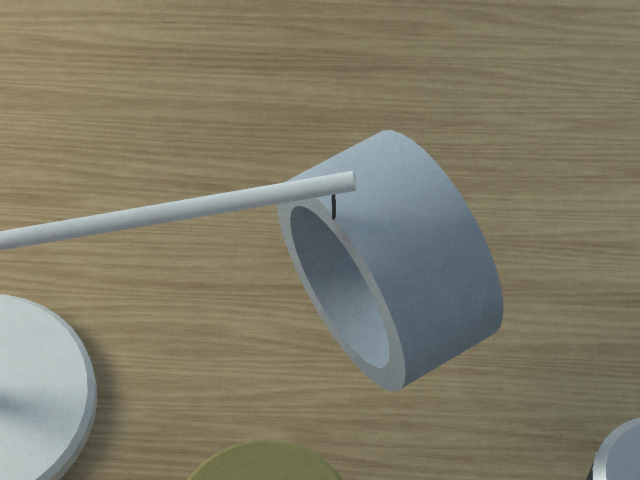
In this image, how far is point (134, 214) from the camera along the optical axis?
51.7 centimetres

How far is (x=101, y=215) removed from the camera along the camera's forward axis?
52.1cm

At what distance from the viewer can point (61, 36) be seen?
2.581 feet

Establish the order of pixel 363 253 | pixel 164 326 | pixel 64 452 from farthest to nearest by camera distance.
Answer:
pixel 164 326 > pixel 64 452 > pixel 363 253

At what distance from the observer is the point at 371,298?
603 millimetres

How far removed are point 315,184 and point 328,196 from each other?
29mm

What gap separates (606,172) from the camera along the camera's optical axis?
0.73m

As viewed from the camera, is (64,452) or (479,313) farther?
(64,452)

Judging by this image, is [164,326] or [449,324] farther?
[164,326]

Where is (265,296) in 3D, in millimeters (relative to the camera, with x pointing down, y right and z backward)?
(29, -28, -692)

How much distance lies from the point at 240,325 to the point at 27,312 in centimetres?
10.6

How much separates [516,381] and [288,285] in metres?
0.12

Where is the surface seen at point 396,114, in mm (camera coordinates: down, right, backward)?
(-70, 43, -753)

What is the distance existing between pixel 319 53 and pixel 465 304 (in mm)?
284

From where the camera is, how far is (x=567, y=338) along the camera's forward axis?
2.220 feet

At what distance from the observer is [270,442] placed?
1.635ft

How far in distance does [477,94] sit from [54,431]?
300 mm

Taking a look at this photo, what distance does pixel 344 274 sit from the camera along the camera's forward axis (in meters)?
0.60

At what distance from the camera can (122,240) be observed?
71.1cm

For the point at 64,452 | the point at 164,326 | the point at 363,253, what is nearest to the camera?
the point at 363,253

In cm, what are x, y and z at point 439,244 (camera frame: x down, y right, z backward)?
(0.2, 4.6, -52.4)

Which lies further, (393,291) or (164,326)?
(164,326)

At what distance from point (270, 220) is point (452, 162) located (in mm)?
105
